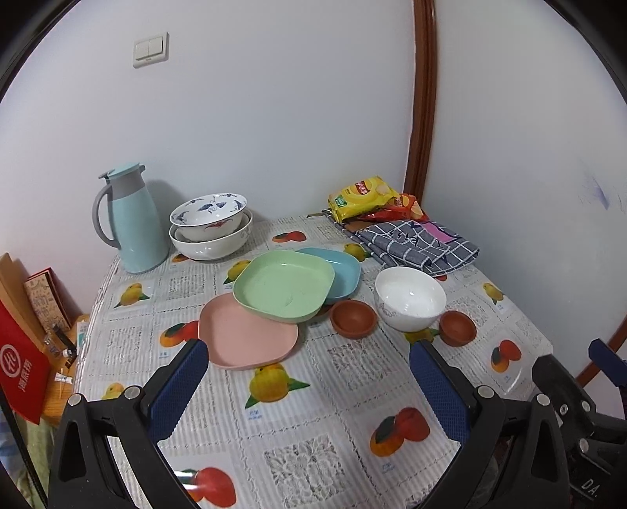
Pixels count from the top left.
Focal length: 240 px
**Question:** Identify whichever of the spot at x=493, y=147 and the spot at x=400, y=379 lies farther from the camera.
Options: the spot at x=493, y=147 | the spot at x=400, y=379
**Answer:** the spot at x=493, y=147

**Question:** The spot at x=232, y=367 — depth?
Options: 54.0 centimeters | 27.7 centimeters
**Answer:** 27.7 centimeters

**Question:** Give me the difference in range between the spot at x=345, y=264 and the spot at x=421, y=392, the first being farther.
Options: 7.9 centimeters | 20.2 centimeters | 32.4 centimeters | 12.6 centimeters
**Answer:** 20.2 centimeters

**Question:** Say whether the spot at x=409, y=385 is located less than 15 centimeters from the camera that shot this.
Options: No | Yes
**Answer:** No

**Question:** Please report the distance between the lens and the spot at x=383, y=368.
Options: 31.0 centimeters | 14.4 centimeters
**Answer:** 31.0 centimeters

